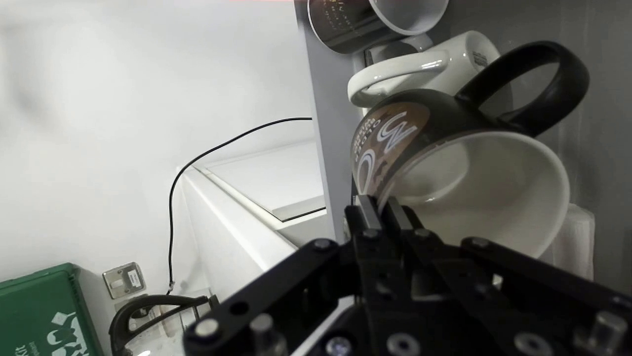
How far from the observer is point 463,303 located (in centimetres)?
8.3

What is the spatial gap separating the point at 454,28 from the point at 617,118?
140mm

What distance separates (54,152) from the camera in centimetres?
83.3

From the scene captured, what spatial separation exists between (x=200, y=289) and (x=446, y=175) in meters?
0.961

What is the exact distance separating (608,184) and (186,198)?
87.2 centimetres

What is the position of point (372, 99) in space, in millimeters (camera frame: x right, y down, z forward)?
(51, -64, 280)

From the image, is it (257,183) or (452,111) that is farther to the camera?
(257,183)

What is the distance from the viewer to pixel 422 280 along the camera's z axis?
11.2 centimetres

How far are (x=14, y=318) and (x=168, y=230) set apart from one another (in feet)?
1.198

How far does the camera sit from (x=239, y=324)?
0.084 m

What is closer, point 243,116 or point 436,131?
point 436,131

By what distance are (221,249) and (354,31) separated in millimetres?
358

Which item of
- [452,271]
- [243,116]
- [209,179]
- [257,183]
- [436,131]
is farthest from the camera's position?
[243,116]

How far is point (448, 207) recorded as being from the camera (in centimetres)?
21.5

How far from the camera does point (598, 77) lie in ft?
0.691

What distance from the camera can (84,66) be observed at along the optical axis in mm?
833

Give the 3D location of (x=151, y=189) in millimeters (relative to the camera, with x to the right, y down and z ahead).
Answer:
(-438, 33, 928)

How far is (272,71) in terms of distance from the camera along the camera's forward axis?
1017mm

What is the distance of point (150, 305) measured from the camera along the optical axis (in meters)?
0.799

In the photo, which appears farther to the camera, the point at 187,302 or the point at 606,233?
the point at 187,302

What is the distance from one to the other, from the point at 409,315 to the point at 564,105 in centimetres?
12.6

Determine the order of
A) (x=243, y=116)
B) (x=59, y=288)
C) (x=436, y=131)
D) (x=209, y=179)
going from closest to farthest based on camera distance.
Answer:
(x=436, y=131) → (x=209, y=179) → (x=59, y=288) → (x=243, y=116)

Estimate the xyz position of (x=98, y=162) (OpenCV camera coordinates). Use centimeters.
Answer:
(-54.8, -3.9, 87.1)
